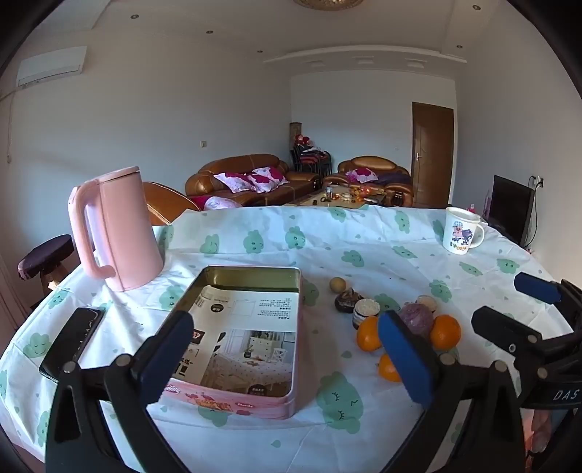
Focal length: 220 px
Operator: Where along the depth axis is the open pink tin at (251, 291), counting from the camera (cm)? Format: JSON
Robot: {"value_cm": 34.3}
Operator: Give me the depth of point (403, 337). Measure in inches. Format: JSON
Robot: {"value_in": 3.1}
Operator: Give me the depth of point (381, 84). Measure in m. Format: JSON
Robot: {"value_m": 3.221}
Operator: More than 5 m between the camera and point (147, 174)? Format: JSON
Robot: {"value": false}
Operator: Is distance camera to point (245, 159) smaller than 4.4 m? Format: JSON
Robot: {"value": true}
